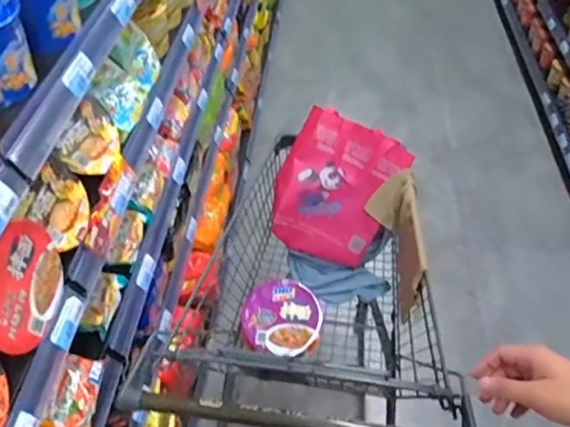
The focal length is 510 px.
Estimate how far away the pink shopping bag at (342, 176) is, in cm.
129.5
